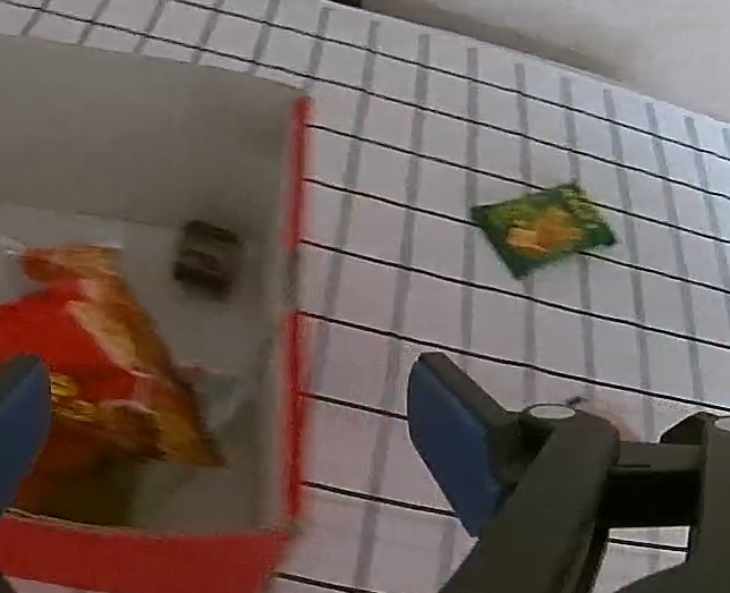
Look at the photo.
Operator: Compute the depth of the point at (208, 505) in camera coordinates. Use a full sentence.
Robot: The range from the camera to the point at (208, 505) is 35.5 centimeters.
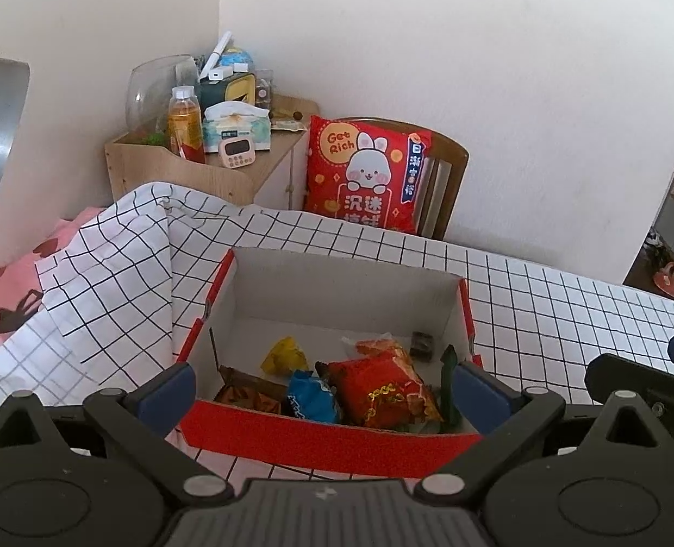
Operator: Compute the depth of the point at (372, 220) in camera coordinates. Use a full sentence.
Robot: The range from the camera to the point at (372, 220) is 117.5 centimeters.
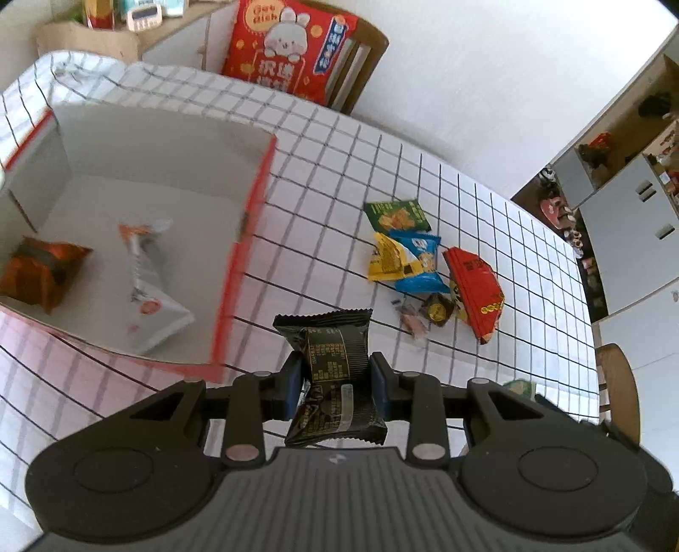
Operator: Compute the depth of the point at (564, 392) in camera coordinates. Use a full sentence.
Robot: The range from the camera to the point at (564, 392) is 38.9 centimeters.
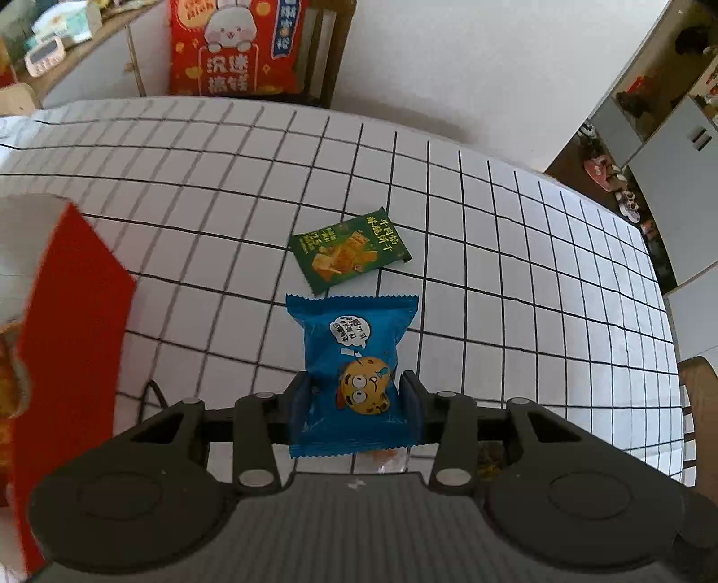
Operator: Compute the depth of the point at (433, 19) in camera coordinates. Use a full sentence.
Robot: The range from the camera to the point at (433, 19) is 62.9 centimeters.
